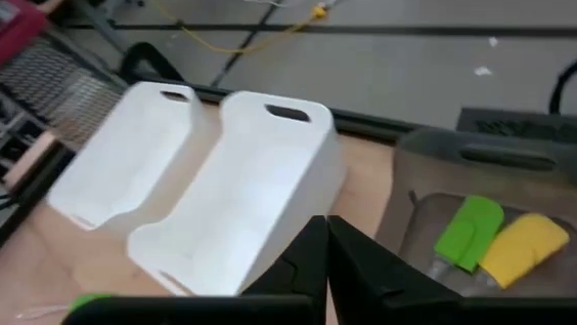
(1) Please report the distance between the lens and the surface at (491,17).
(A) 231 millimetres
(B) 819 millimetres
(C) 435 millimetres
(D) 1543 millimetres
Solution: (D) 1543 millimetres
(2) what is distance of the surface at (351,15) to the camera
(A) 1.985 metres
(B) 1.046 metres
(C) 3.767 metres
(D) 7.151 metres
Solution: (A) 1.985 metres
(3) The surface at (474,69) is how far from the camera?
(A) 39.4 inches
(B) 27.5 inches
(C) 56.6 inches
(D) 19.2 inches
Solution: (C) 56.6 inches
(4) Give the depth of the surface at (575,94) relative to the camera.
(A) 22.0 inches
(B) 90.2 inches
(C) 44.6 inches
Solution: (C) 44.6 inches
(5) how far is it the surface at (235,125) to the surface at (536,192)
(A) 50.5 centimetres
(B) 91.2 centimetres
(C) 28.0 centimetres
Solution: (C) 28.0 centimetres
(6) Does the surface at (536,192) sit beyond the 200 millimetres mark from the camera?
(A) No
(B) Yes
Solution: (B) Yes
